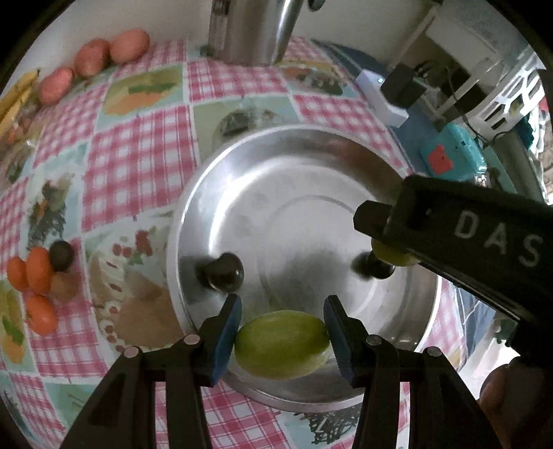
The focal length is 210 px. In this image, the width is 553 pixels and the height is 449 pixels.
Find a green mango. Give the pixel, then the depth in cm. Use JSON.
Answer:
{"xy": [282, 345], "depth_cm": 8.7}

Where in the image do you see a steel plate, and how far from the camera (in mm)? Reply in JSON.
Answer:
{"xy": [276, 165], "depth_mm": 178}

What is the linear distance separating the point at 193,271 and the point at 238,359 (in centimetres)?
6.6

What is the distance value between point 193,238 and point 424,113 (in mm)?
525

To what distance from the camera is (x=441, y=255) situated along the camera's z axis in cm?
3.6

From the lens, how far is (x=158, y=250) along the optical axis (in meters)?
0.145

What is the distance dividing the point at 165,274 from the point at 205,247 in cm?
3.8

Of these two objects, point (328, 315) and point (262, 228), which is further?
point (262, 228)

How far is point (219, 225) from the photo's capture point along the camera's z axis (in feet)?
0.516

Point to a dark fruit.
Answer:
[61,255]

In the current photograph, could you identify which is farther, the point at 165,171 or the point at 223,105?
the point at 223,105

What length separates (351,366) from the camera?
0.064m

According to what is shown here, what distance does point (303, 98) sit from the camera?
223 mm

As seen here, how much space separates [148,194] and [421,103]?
0.582 m

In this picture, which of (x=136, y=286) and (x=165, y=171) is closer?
(x=136, y=286)

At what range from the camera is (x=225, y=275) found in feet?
0.444

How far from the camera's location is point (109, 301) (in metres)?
0.124

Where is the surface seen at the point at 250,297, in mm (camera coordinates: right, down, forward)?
(-22, 40, 152)

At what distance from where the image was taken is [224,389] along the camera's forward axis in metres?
0.129

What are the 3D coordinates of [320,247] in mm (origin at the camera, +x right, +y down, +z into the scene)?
(34, 4, 177)
